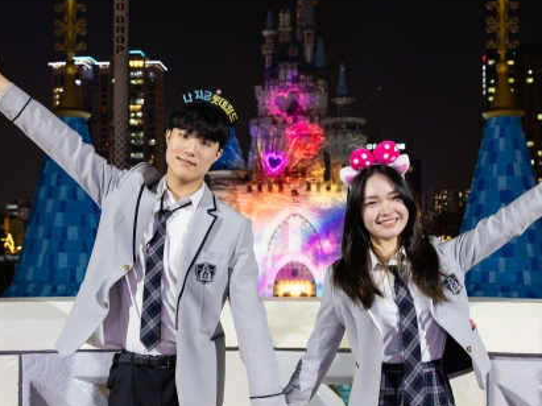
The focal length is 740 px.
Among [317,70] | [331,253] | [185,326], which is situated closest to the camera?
[185,326]

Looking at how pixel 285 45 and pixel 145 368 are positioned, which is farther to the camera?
pixel 285 45

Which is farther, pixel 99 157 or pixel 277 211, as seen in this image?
pixel 277 211

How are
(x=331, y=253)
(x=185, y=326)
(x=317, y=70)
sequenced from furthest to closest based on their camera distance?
(x=317, y=70), (x=331, y=253), (x=185, y=326)

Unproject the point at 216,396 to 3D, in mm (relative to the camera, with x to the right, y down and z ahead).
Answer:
(-166, 592, 2260)

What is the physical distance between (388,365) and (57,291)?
25.3 feet

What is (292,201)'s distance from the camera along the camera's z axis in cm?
2230

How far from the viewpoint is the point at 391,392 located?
86.3 inches

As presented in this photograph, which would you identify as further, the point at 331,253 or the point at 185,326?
the point at 331,253

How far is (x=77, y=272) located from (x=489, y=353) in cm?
751

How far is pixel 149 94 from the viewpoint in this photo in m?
49.3

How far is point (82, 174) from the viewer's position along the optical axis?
8.06 ft

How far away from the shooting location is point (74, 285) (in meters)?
9.41

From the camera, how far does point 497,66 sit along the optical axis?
30.6 feet

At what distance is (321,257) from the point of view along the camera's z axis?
71.7ft

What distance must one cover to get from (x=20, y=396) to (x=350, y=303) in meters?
1.29

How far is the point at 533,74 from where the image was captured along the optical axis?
214ft

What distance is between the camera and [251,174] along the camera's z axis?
2315 centimetres

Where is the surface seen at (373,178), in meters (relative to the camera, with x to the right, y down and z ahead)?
(0.33, -0.08, 2.35)

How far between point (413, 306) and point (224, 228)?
2.08 ft

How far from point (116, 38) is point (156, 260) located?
1653 centimetres

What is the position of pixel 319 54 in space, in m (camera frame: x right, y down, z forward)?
(1.74, -5.27, 26.61)

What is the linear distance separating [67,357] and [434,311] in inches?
52.8
